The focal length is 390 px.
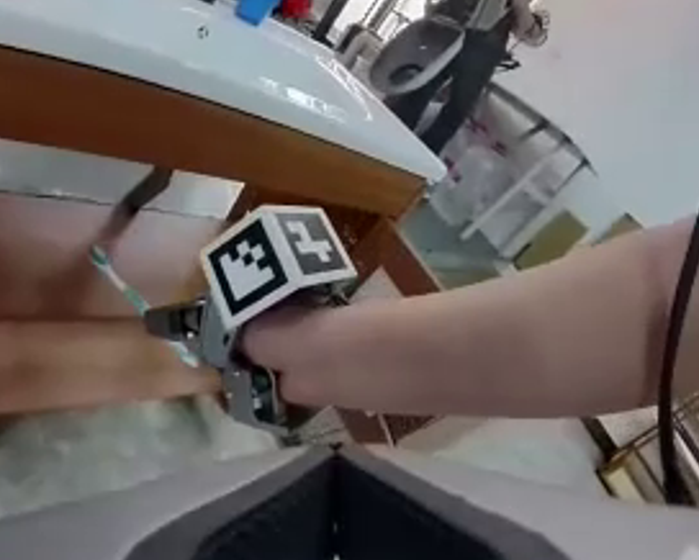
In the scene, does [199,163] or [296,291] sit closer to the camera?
[296,291]

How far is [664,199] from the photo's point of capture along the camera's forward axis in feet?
5.891

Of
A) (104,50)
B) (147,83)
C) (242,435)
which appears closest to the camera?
(104,50)

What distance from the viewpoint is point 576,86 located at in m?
2.055

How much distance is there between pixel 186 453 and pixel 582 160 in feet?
7.160

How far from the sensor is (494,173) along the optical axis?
1.993 metres

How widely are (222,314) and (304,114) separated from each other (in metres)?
0.214

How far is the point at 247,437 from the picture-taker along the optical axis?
924 mm

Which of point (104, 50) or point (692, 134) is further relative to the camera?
point (692, 134)

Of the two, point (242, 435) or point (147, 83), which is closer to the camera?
point (147, 83)

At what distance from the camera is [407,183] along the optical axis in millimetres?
521

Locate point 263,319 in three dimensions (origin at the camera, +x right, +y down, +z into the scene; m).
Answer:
(-0.060, 0.028, 0.266)

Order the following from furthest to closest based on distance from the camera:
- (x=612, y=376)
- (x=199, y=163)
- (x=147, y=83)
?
(x=199, y=163)
(x=147, y=83)
(x=612, y=376)

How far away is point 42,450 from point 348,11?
4.619 m

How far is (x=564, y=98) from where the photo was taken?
6.936 ft

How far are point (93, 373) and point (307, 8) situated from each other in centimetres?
455.2

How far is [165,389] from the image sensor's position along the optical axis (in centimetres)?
74.6

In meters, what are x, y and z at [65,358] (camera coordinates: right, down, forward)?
(-0.547, 0.158, 0.645)

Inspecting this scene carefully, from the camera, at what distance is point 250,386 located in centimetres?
27.6

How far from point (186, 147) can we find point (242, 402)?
0.219 m

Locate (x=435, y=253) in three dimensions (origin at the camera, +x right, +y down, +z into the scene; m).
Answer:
(0.387, -0.120, 1.719)

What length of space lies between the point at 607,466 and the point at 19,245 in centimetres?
257.8

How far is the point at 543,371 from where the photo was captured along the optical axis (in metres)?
0.200
